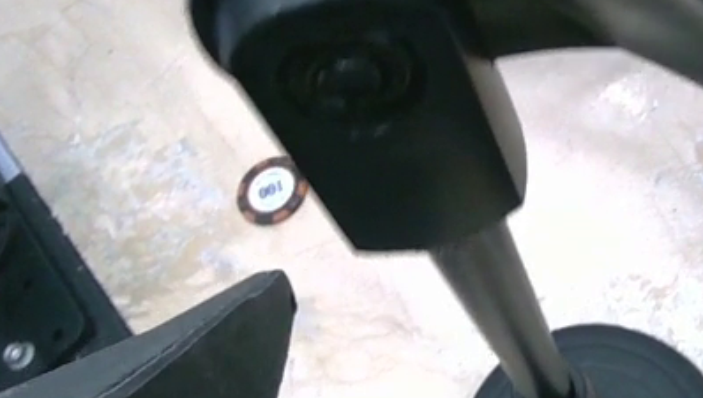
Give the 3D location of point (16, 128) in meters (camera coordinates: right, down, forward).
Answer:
(-0.204, -0.044, 0.527)

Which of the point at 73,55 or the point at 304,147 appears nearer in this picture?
the point at 304,147

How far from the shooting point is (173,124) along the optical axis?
1.575 ft

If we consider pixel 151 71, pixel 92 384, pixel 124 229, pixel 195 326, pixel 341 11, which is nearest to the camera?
pixel 341 11

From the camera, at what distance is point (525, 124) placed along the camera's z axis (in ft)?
1.276

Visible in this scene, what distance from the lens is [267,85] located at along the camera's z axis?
0.081m

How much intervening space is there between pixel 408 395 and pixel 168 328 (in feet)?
0.812

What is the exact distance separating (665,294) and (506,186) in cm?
26.7

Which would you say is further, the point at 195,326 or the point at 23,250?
the point at 23,250

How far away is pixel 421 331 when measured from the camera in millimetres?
361

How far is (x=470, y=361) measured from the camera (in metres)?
0.346

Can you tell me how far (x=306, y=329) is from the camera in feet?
1.263

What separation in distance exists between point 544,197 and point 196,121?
0.708ft

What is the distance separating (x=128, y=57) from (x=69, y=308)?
171mm

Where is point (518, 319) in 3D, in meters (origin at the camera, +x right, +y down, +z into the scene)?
(0.032, 0.023, 0.144)

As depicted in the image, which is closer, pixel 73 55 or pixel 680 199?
pixel 680 199

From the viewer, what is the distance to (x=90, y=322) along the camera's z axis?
0.429 meters

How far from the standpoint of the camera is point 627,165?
14.05 inches

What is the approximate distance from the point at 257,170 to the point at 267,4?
36.5 centimetres

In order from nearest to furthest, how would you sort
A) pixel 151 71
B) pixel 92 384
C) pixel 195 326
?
pixel 92 384, pixel 195 326, pixel 151 71

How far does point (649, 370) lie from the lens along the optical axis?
0.974 ft

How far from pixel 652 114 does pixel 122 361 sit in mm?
320

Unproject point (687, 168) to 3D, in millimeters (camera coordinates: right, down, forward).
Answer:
(160, -14, 344)
